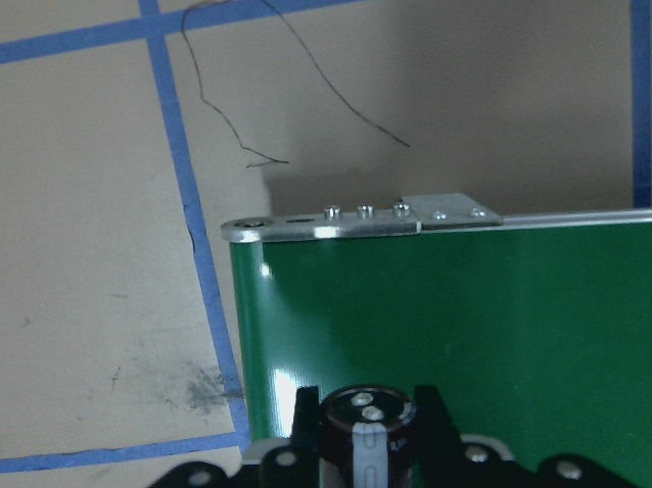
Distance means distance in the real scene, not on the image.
<question>How far apart, point to point, are the spot at (252, 281) and the spot at (549, 131)?</question>
<answer>6.8 inches.</answer>
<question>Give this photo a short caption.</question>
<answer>Gripper over a green conveyor belt</answer>
<question>I want to know how far the point located at (366, 429) is from the spot at (491, 128).</question>
<answer>7.0 inches.</answer>
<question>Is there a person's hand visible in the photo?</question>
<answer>No, none is visible.</answer>
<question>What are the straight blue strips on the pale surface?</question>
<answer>Probably tape</answer>
